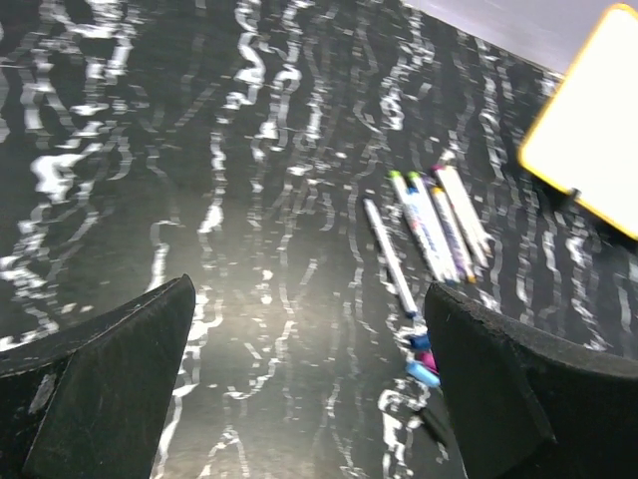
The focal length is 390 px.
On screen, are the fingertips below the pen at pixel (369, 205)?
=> yes
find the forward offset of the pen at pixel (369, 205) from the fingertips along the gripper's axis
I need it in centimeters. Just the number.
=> 20.9
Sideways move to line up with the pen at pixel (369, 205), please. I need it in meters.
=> right 0.060
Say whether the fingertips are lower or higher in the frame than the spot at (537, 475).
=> higher
